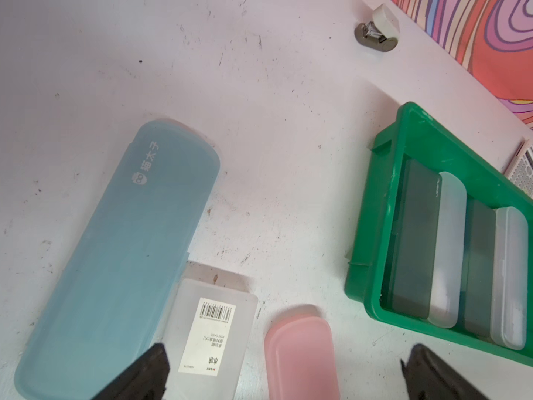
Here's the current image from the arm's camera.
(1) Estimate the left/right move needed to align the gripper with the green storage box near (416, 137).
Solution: right: 0.182 metres
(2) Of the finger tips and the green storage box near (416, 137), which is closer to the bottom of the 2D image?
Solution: the finger tips
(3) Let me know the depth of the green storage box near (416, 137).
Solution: roughly 0.345 metres
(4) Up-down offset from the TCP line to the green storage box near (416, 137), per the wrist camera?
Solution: up: 0.026 metres
